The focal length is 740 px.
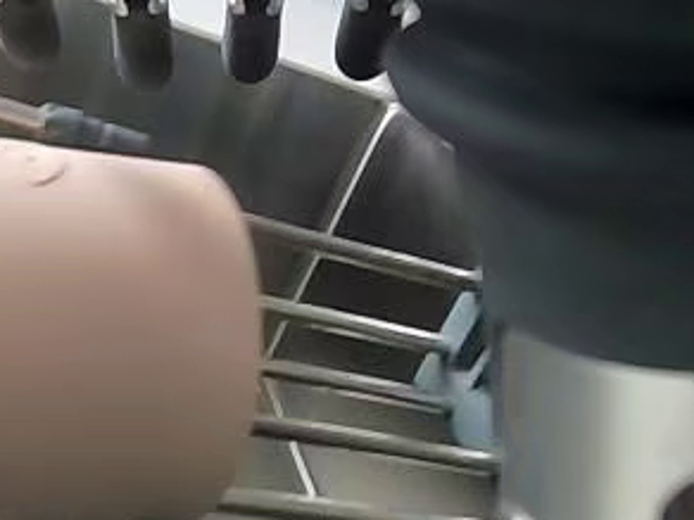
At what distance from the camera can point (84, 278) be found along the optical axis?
0.361 feet

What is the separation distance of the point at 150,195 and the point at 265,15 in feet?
0.178

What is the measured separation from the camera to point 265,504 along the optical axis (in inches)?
6.12

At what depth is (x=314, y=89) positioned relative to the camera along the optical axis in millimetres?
409

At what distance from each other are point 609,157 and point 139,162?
0.317 feet

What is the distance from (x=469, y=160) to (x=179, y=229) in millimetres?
68

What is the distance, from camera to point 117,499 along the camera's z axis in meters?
0.117

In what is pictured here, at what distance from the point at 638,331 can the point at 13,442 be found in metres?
0.085

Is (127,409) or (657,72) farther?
(127,409)

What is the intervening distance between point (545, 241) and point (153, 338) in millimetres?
69

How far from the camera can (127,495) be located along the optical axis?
0.117 m

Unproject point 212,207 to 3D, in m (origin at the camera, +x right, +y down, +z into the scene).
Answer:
(-0.024, -0.010, 0.129)

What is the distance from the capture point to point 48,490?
11.0 cm

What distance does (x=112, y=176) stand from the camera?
0.124 m

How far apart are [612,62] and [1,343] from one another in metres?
0.088

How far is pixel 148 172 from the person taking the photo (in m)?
0.131

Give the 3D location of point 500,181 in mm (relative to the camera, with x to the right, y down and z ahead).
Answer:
(13, -7, 65)

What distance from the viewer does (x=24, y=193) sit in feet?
0.367

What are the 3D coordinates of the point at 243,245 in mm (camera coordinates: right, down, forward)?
(-18, -3, 128)
